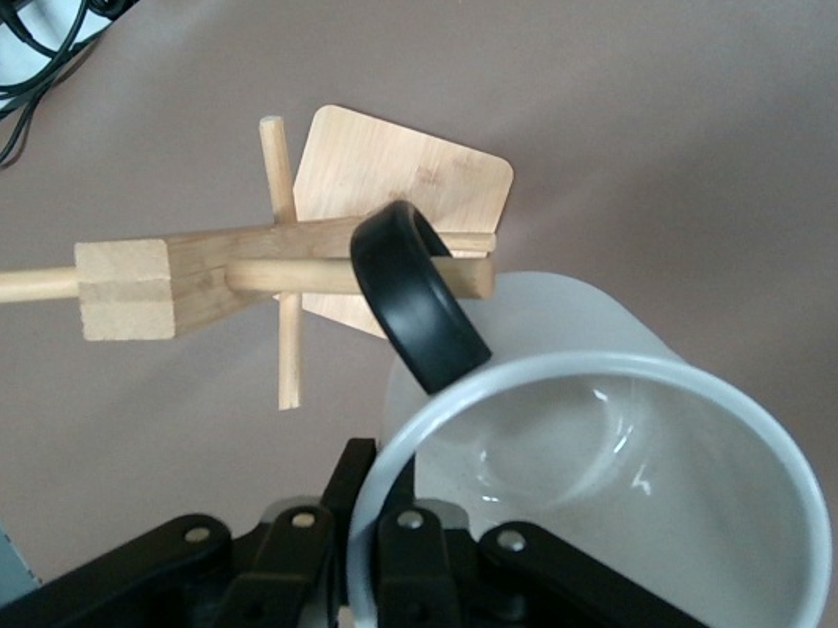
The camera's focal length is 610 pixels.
> Can I get the width of the black handle?
about 1.6 cm
> Depth to the black handle, please.
about 12.0 cm
> Let me know the length of the black handle.
about 3.9 cm
